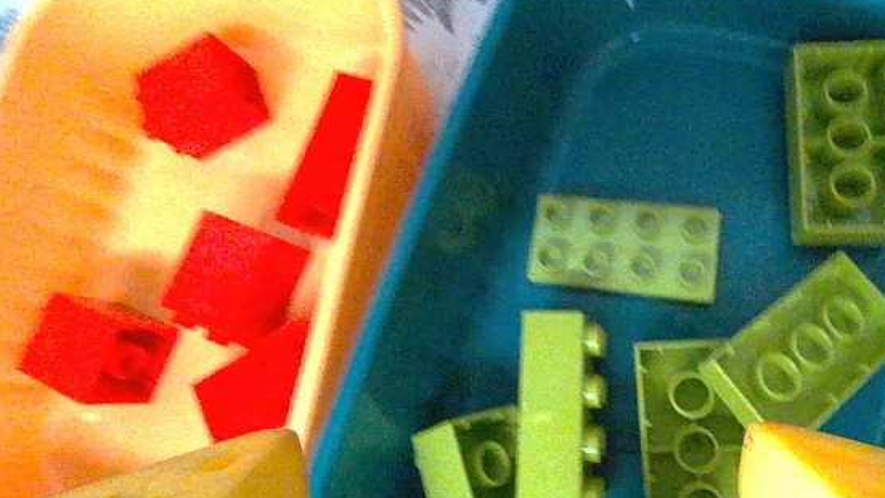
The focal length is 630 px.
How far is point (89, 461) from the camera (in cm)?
25.2
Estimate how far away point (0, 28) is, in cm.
33.7
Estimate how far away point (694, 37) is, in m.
0.239
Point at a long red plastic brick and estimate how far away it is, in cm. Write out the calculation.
Location: (312, 200)
Edges: (303, 230), (349, 76)
Size in pixels = sqrt((349 - 303)^2 + (230 - 76)^2) = 161 px
True size: about 6.2 cm
Distance from the camera = focal length * true size / size in pixels = 630 * 6.2 / 161 = 24.3 cm
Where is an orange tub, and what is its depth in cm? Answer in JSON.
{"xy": [98, 203], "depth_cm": 27.0}
